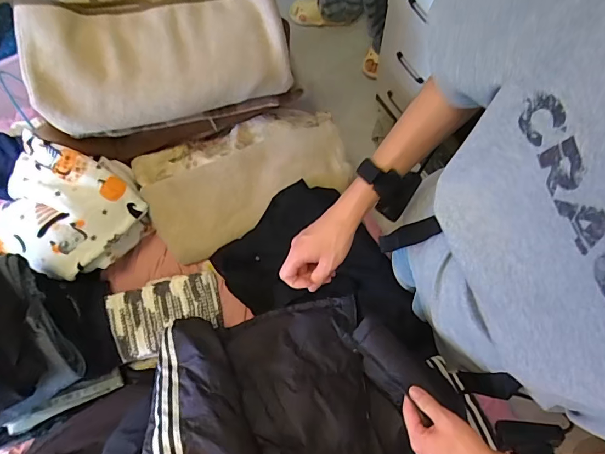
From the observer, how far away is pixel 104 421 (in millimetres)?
903

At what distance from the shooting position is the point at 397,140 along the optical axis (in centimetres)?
50.2

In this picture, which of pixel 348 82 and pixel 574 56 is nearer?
pixel 574 56

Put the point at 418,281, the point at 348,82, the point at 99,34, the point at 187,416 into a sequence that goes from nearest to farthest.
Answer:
the point at 418,281 → the point at 187,416 → the point at 99,34 → the point at 348,82

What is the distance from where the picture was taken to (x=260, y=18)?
3.010 ft

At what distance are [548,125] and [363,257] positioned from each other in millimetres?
633

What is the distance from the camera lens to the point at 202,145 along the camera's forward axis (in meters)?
1.09

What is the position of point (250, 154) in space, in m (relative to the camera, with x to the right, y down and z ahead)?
(-0.128, -0.178, 1.057)

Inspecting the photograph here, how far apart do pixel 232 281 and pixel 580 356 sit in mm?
823

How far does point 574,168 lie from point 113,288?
1.06 meters

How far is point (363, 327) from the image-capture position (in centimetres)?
57.6

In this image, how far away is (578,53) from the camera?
27.4cm

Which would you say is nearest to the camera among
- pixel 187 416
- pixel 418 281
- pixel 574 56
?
pixel 574 56

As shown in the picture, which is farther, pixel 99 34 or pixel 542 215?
pixel 99 34

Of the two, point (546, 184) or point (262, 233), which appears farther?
point (262, 233)

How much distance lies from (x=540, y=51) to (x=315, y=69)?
1.54m

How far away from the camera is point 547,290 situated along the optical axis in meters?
0.34

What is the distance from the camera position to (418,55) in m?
1.18

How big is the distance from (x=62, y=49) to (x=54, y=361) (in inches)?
23.42

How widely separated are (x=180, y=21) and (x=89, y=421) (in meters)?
0.87

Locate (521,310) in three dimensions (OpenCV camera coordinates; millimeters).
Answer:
(195, 75, 354)

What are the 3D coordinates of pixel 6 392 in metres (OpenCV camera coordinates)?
(-0.501, 0.283, 0.720)

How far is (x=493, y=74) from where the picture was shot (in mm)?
361
